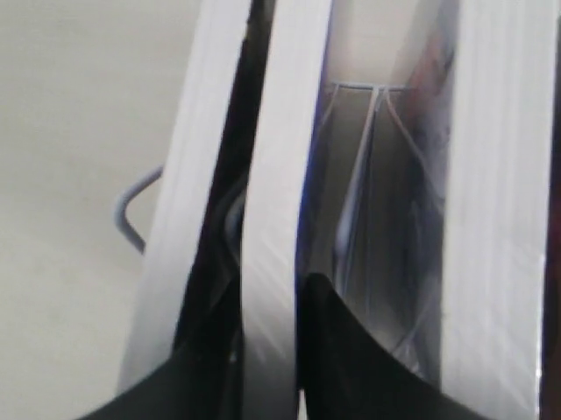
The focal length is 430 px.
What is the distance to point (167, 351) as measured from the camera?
3.62 inches

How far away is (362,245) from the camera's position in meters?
0.278

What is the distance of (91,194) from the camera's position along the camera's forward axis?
0.336 metres

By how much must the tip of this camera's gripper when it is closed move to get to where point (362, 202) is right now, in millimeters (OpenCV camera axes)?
(55, -25, 161)

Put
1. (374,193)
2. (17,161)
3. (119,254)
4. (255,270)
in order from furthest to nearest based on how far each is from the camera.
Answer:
1. (17,161)
2. (119,254)
3. (374,193)
4. (255,270)

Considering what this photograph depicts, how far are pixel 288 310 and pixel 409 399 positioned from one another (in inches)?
1.15

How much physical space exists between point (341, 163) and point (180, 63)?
5.71 inches

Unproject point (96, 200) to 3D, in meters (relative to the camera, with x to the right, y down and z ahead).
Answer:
(-0.141, 0.007, 0.335)

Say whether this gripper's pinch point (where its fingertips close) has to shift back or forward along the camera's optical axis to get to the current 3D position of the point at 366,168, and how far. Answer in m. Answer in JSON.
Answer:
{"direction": "forward", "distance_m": 0.163}

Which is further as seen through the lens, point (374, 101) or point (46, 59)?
point (46, 59)

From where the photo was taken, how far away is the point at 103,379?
32.1cm

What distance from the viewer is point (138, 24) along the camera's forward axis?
1.111 feet

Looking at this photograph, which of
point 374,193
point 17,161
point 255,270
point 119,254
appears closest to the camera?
point 255,270

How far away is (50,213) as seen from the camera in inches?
13.55

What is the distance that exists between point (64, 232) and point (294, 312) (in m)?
0.305

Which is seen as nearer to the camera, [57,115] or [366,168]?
[366,168]

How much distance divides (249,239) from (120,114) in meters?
0.281

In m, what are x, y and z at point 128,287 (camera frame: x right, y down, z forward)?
(-0.112, 0.071, 0.322)

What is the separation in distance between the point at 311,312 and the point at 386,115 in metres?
0.213

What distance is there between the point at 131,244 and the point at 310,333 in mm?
259

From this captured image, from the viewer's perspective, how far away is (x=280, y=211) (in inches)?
3.56

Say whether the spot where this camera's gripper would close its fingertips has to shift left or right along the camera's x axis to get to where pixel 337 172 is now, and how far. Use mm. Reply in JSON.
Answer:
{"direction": "right", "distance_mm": 39}

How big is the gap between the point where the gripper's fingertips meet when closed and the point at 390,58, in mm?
222

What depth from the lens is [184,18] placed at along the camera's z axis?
1.081 ft

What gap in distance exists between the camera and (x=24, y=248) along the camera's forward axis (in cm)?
34.7

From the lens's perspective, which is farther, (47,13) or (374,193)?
(47,13)

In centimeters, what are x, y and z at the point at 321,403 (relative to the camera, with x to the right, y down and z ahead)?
(0.8, 3.9, 8.0)
